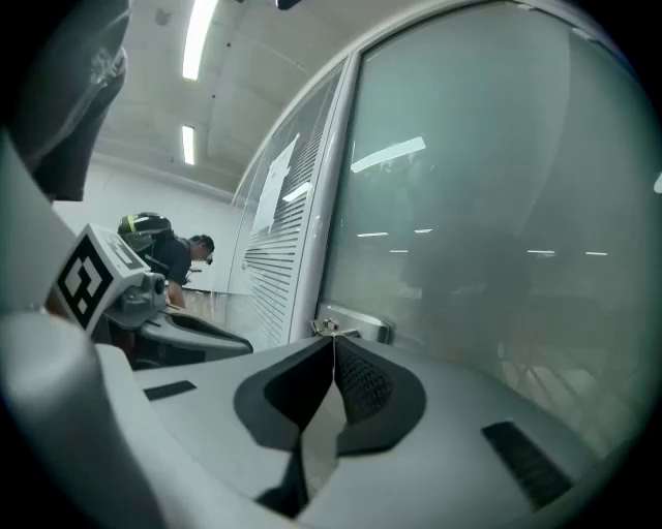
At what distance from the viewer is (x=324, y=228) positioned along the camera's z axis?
0.37 metres

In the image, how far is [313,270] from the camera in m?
0.36

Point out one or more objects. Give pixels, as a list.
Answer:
- lock plate [352, 327]

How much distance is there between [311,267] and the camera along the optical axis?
14.15 inches

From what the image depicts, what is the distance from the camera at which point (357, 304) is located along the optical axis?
0.929 feet

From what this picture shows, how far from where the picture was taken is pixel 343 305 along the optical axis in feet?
1.00

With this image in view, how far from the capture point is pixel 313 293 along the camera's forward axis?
1.168ft
